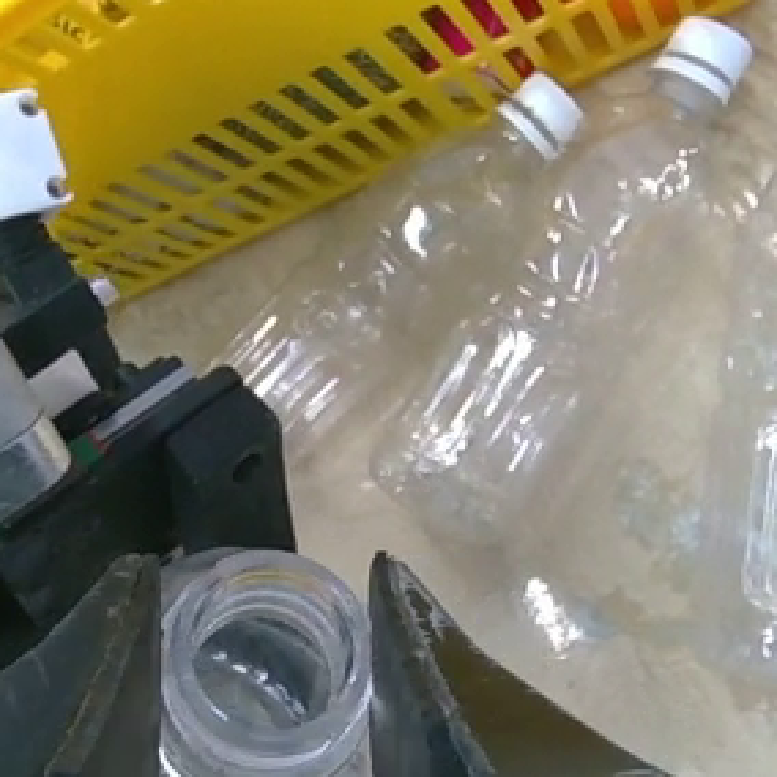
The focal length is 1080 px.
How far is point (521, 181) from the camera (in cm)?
47.1
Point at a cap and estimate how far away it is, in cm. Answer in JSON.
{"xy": [709, 56], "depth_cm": 39.0}
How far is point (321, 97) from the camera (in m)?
0.431
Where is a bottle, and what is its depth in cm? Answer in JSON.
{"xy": [480, 439], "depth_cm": 46.2}
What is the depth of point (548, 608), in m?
0.431
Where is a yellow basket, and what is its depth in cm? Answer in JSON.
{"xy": [236, 77], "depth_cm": 40.5}
